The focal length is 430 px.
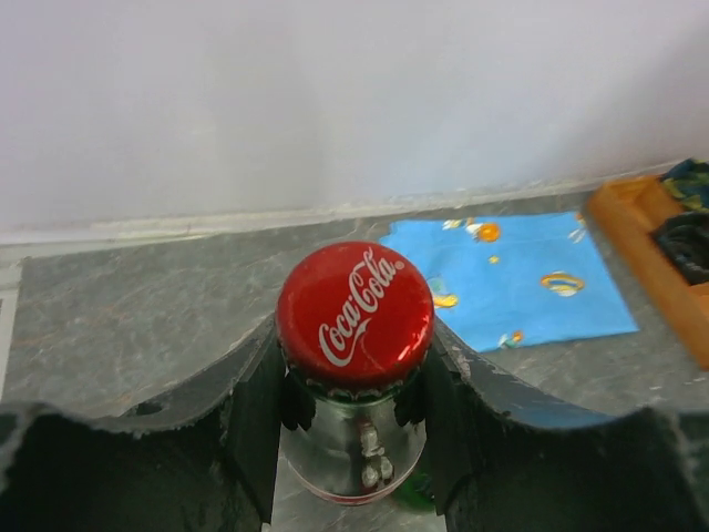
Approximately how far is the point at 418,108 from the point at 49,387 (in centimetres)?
44.7

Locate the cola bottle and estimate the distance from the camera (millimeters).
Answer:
[355,305], 92 millimeters

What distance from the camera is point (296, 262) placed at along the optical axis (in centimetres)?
50.3

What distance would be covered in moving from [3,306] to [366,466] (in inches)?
18.71

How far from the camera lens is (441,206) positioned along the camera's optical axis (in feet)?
1.891

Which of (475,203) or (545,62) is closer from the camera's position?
(545,62)

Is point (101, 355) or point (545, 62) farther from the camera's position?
point (545, 62)

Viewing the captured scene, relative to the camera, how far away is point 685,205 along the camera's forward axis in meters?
0.577

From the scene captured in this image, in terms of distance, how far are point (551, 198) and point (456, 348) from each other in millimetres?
578

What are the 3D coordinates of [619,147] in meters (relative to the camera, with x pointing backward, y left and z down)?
(-0.596, -0.360, -0.163)

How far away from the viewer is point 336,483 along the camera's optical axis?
0.133 m

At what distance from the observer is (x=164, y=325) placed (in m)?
0.440

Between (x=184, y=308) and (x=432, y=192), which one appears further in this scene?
(x=432, y=192)

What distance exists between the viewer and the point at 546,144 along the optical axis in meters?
0.547

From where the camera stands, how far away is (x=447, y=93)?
1.460ft

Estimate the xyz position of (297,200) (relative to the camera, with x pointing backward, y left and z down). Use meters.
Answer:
(-0.521, 0.077, -0.078)

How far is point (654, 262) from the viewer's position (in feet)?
1.740

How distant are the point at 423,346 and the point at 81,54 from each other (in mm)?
376
